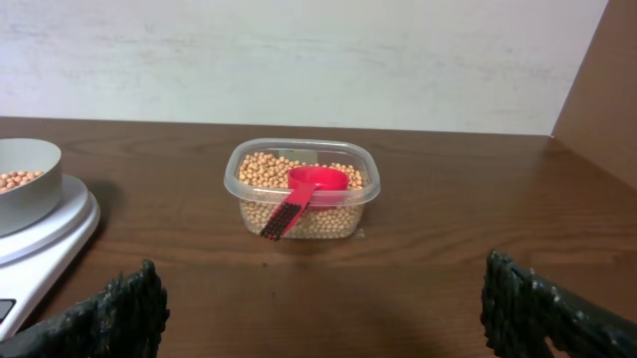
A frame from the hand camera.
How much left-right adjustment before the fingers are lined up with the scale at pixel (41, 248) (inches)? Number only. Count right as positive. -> -9.7
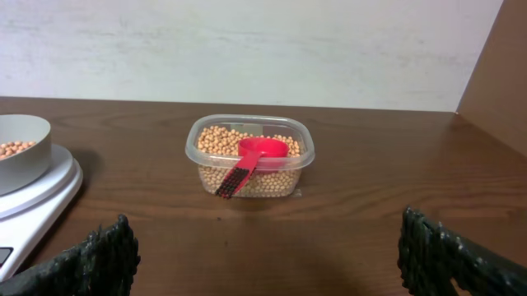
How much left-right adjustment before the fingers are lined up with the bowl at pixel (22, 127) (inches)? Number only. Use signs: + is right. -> -11.7
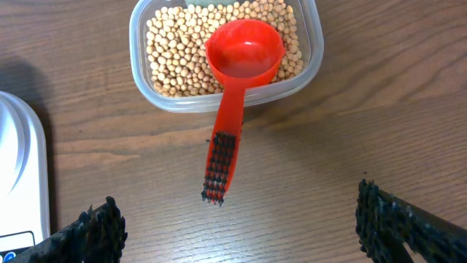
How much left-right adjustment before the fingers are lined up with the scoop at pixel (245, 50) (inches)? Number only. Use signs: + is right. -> +0.5
